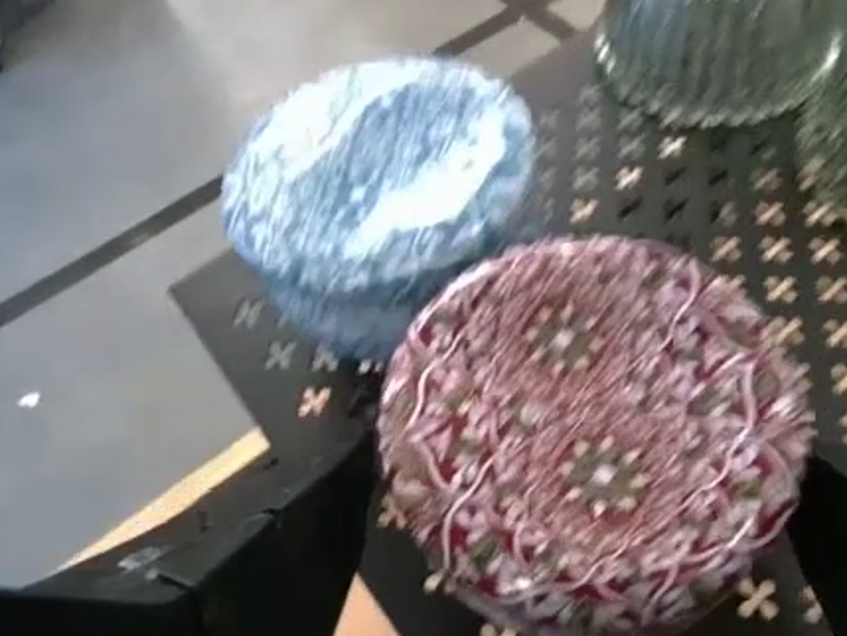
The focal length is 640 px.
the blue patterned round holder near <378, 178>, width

It measures about 58 mm.

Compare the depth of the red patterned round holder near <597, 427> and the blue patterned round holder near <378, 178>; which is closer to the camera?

The red patterned round holder is in front.

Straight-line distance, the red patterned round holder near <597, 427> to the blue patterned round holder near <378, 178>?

58 mm or so.

